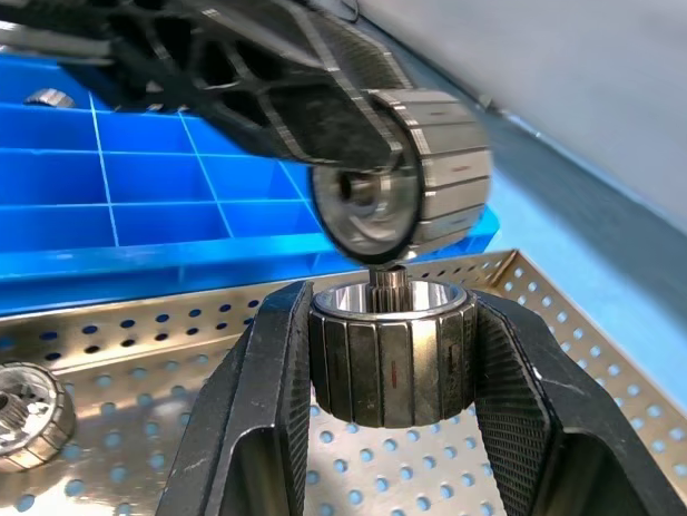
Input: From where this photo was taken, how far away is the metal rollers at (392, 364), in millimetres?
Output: 77 millimetres
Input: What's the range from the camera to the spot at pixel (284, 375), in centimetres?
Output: 6.5 centimetres
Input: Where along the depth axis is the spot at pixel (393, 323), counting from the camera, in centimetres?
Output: 7.6 centimetres
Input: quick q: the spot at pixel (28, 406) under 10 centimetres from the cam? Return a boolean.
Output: false
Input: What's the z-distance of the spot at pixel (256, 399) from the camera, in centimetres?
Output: 6.1 centimetres
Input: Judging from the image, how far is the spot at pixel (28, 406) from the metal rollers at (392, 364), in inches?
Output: 6.2 inches
